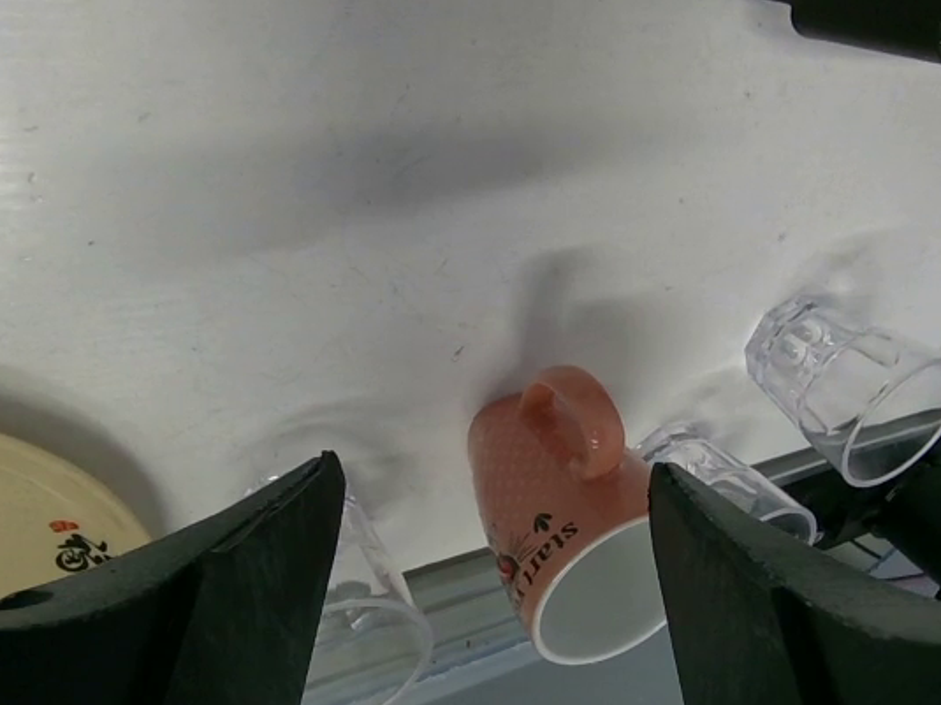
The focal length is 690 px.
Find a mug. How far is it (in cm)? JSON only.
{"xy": [561, 487], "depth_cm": 21.8}
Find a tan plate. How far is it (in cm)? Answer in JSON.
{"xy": [41, 523], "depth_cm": 21.3}
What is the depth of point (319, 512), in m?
0.133
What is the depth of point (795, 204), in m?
0.283
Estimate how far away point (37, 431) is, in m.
0.201
